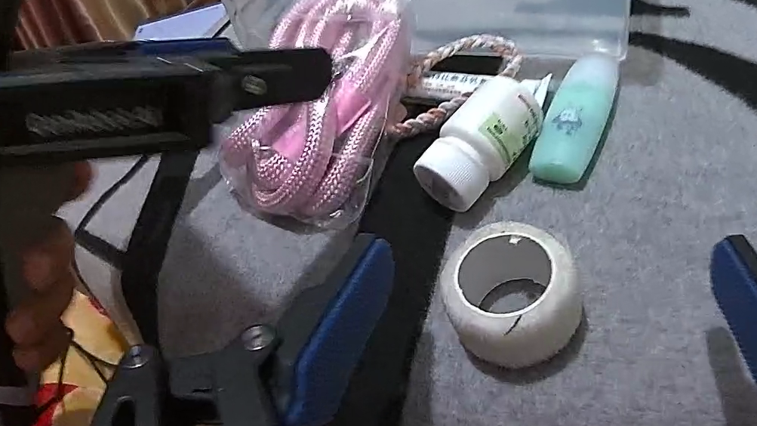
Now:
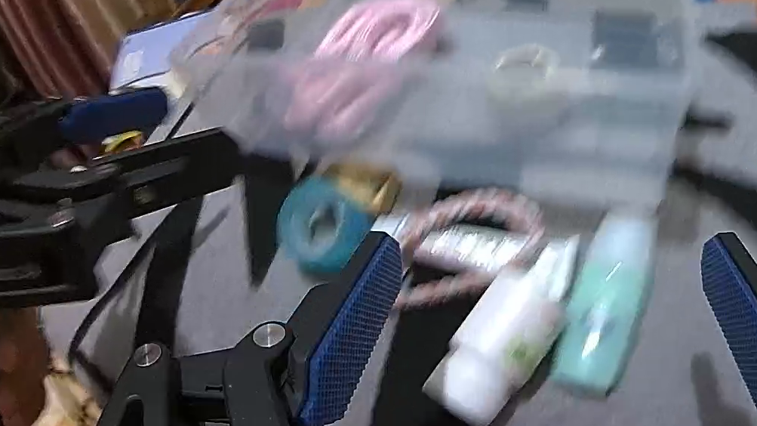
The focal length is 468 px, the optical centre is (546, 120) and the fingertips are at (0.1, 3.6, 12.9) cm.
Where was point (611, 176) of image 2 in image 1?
[580, 38]
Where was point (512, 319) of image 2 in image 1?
[492, 103]
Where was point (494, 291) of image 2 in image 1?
[477, 89]
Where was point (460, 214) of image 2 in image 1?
[450, 53]
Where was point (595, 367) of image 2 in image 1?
[567, 154]
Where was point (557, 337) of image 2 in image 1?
[533, 136]
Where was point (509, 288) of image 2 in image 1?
[490, 83]
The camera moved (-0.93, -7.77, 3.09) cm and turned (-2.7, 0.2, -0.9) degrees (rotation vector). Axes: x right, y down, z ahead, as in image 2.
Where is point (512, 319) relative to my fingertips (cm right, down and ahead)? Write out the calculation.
Match in image 1: (492, 103)
Lens distortion: small
With the camera's turn undone = (492, 103) rotated by (2.7, -0.2, 0.9) degrees = (491, 80)
Parallax in y = 80 − 319 = -239 px
Pixels from centre = 80 − 120 = -40 px
Depth = (focal length × move down − pixels from centre × move ahead) ÷ parallax = (468 × (-7.77) − (-40) × 3.09) ÷ (-239) = (-3636.36 − (-123.6)) ÷ (-239) = -3512.76 ÷ (-239) = 14.7 cm
Right of the camera ≈ -1.1 cm
Down from the camera ≈ 6.7 cm
From the fingertips = (right, down, depth) − fingertips = (-1.1, 6.7, 14.7) − (0.1, 3.6, 12.9) = (-1.2, 3.1, 1.8) cm
Would closing now pinch that exact spot? no
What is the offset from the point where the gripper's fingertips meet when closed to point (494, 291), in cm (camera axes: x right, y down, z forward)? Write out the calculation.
Match in image 1: (477, 89)
Lens distortion: small
With the camera's turn undone = (477, 89) rotated by (2.7, -0.2, 0.9) degrees = (476, 66)
Parallax in y = 66 − 291 = -225 px
Pixels from centre = 66 − 120 = -54 px
Depth = (focal length × move down − pixels from centre × move ahead) ÷ parallax = (468 × (-7.77) − (-54) × 3.09) ÷ (-225) = (-3636.36 − (-166.86)) ÷ (-225) = -3469.5 ÷ (-225) = 15.4 cm
Right of the camera ≈ -1.8 cm
Down from the camera ≈ 5.9 cm
From the fingertips = (right, down, depth) − fingertips = (-1.8, 5.9, 15.4) − (0.1, 3.6, 12.9) = (-1.9, 2.3, 2.5) cm
Would closing now pinch that exact spot? no
